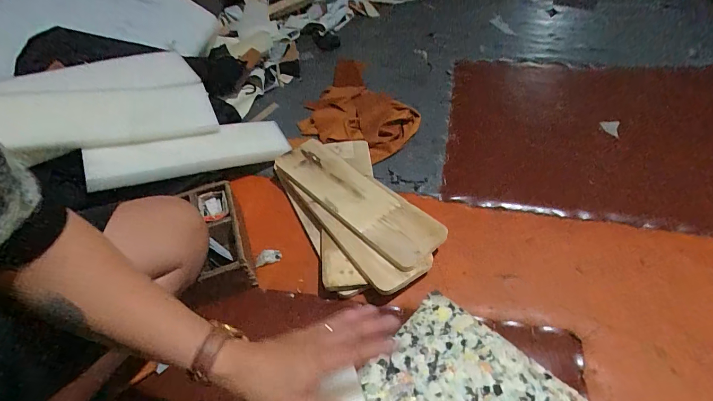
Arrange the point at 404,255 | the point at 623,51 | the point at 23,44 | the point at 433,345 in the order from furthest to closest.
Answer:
the point at 623,51
the point at 23,44
the point at 404,255
the point at 433,345

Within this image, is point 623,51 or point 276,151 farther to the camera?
point 623,51

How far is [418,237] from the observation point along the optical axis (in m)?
0.640

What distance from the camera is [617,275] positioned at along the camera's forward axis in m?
0.624

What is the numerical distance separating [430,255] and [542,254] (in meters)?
0.217

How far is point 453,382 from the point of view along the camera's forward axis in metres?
0.474

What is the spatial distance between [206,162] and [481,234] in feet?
1.999

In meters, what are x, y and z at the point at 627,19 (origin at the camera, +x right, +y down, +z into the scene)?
(0.881, -0.587, 1.161)

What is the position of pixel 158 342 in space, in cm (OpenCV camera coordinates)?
(-19.0, 13.6, 34.2)

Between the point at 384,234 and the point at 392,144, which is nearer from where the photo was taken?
the point at 384,234

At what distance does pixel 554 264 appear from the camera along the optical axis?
2.102 ft

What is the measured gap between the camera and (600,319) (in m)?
0.572

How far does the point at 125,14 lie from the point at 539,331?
1.271m

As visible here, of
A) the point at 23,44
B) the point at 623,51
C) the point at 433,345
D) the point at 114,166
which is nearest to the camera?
the point at 433,345

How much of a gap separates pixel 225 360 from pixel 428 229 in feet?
1.318

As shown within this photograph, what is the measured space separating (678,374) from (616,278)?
0.157 meters

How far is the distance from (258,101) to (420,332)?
2.879 feet

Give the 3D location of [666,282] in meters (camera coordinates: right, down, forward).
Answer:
(0.530, 0.141, 0.612)

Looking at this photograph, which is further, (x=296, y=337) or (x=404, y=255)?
(x=404, y=255)

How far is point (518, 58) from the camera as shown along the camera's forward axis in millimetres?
1271

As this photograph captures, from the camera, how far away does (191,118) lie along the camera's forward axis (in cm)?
82.9

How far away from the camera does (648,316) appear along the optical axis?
576mm

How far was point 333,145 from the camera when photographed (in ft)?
2.824
